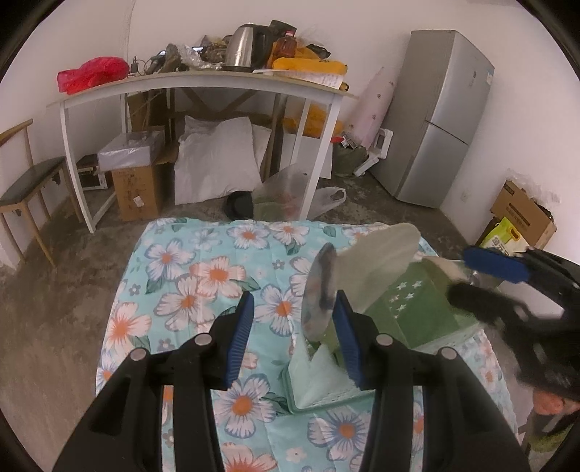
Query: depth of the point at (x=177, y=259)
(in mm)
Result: 266 millimeters
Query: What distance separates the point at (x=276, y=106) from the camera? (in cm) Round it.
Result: 133 centimeters
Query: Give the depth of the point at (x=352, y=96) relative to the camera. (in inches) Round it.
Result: 21 inches
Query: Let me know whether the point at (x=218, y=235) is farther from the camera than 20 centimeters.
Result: yes
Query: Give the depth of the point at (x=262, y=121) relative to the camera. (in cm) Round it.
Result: 124 centimeters
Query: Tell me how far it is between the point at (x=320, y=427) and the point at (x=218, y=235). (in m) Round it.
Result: 0.28 meters
